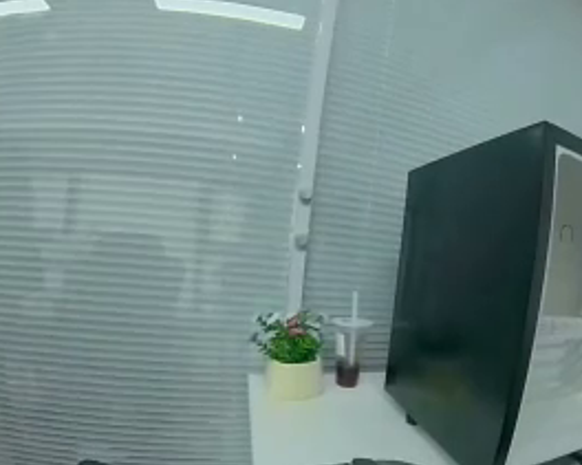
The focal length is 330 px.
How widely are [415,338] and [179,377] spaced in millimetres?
553

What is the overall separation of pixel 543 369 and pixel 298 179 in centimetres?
69.4

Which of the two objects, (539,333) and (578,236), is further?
(578,236)

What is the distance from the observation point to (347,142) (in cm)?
79.9

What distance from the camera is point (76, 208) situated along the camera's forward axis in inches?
28.55

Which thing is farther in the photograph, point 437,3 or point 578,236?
point 437,3

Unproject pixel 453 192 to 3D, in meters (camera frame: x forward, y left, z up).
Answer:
(0.481, -0.248, 0.069)

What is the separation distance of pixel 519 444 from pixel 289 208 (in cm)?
65.1

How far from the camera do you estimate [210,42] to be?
2.529 ft

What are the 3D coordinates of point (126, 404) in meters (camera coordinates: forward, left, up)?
(0.722, 0.414, -0.396)

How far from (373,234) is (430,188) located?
0.267 metres

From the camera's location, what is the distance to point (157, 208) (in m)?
0.750

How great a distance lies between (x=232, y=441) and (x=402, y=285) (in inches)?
22.89

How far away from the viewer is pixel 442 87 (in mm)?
836

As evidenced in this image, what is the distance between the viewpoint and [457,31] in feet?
2.784

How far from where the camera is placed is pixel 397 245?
807 millimetres

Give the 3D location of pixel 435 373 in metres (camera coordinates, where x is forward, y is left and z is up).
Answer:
(0.456, -0.224, -0.220)

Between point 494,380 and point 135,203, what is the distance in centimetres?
76.3

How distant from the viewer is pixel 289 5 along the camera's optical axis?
79.2cm

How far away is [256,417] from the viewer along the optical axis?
0.544 meters

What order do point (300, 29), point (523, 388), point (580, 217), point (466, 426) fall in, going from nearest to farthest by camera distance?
1. point (523, 388)
2. point (466, 426)
3. point (580, 217)
4. point (300, 29)

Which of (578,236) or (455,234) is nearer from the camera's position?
(455,234)

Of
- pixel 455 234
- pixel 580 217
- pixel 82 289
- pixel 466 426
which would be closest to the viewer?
pixel 466 426
